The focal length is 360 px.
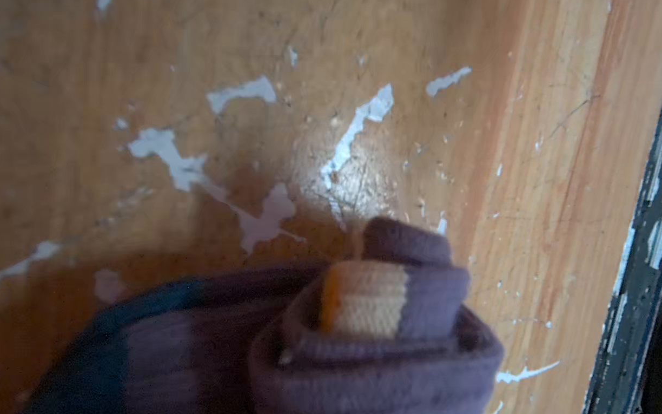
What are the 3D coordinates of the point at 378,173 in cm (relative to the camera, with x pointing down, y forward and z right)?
(-0.9, 10.4, 1.4)

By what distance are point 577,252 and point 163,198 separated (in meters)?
0.17

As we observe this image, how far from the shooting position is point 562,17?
0.430 ft

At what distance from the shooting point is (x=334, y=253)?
10.1 cm

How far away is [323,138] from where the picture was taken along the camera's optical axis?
0.313ft

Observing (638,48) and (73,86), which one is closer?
(73,86)

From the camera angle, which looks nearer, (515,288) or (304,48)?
(304,48)

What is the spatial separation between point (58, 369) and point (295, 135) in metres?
0.07

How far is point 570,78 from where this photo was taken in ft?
0.45

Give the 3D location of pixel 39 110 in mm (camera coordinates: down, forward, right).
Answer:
(-15, 71, -51)

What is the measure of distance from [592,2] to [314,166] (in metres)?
0.13

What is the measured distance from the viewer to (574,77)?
139mm

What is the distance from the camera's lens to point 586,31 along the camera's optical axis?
0.14 meters

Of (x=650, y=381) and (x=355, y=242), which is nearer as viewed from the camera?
(x=355, y=242)

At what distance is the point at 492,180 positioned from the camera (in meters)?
0.12

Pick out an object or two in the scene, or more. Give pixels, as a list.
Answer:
- rolled purple sock (369, 402)

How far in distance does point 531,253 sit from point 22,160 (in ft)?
0.51

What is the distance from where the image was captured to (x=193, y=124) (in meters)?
0.08
